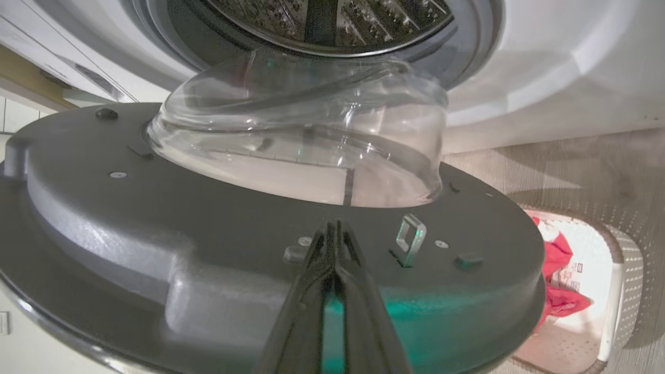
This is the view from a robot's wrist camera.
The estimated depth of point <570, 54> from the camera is 24 cm.
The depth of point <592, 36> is 21 cm.
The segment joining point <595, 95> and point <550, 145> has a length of 23 cm.
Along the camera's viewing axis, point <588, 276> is 37 cm out.
